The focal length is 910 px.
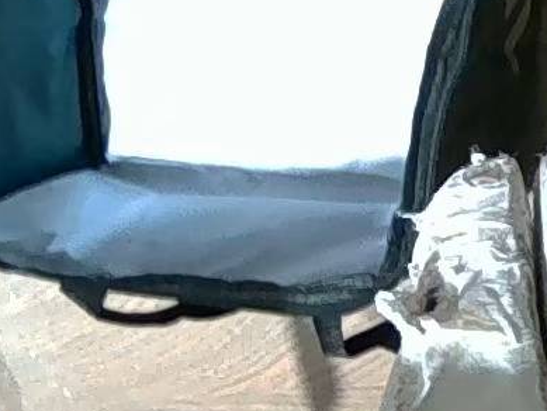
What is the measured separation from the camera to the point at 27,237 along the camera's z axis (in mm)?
505

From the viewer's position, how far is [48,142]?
0.56m

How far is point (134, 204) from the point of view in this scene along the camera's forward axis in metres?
0.55

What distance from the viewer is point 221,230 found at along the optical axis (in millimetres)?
516

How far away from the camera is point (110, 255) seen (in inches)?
19.36

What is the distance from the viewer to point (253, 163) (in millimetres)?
586
